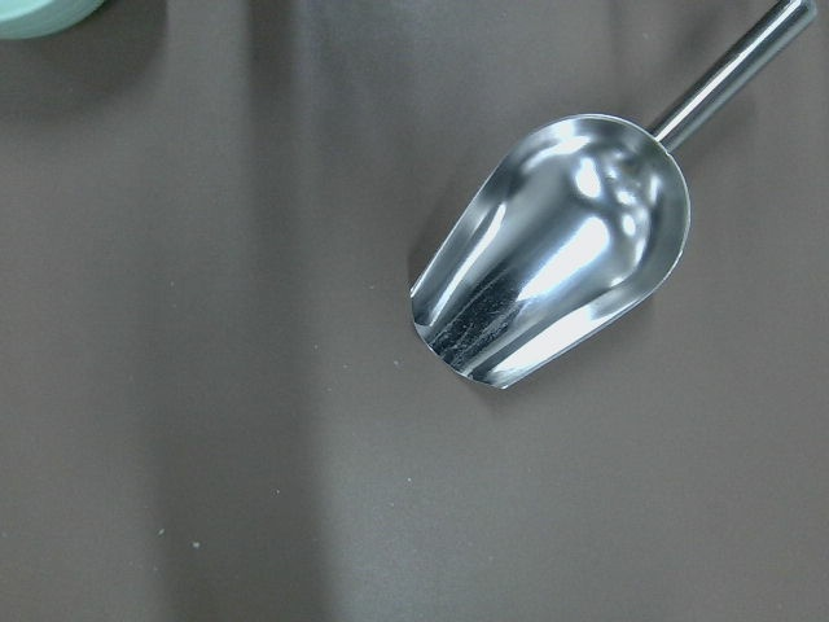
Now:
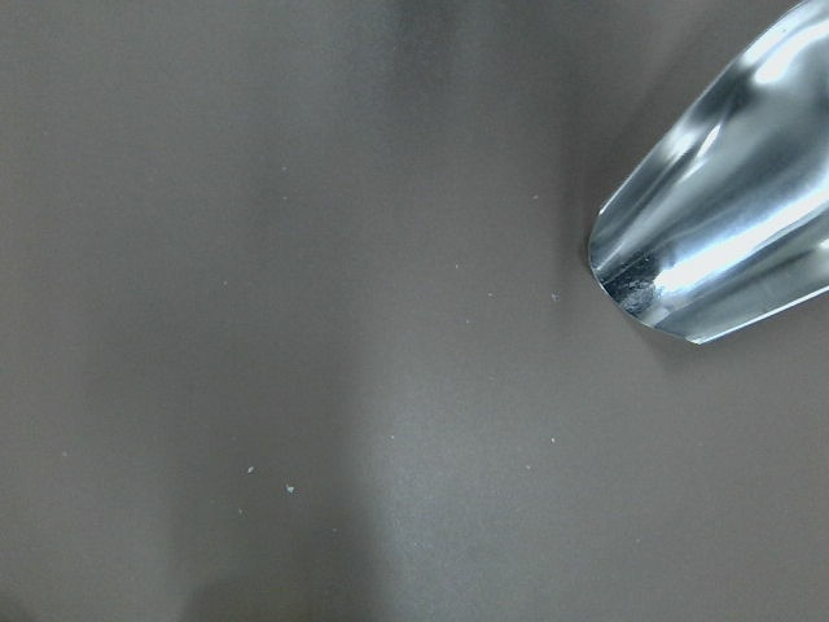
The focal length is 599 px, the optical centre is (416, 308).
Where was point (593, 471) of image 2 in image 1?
[446, 501]
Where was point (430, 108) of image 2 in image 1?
[283, 228]
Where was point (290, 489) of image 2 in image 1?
[196, 545]
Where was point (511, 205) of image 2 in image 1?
[353, 295]
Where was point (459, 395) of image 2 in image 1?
[329, 451]
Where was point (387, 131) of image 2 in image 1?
[252, 248]
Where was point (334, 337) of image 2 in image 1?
[223, 413]
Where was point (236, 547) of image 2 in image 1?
[155, 602]
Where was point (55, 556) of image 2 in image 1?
out of view
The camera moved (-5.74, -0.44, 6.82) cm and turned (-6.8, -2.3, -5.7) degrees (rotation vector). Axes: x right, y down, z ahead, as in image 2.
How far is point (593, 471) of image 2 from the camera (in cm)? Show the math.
Match in image 1: (446, 501)
Lens distortion: small
Corrected for the turn = (446, 501) rotated by (6.8, 2.3, 5.7) degrees = (454, 429)
Parallax in x = 454 − 593 = -139 px
Pixels from centre = 454 − 416 = 38 px
Depth = (focal length × move right − pixels from centre × move ahead) / parallax = (599 × (-5.74) − 38 × 6.82) / (-139) = (-3438.26 − 259.16) / (-139) = -3697.42 / (-139) = 26.6 cm
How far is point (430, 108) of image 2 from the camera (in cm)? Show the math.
Match in image 1: (283, 228)
Lens distortion: small
Corrected for the turn = (283, 228) rotated by (6.8, 2.3, 5.7) degrees = (317, 143)
Parallax in x = 317 − 430 = -113 px
Pixels from centre = 317 − 416 = -99 px
Depth = (focal length × move right − pixels from centre × move ahead) / parallax = (599 × (-5.74) − (-99) × 6.82) / (-113) = (-3438.26 − (-675.18)) / (-113) = -2763.08 / (-113) = 24.5 cm
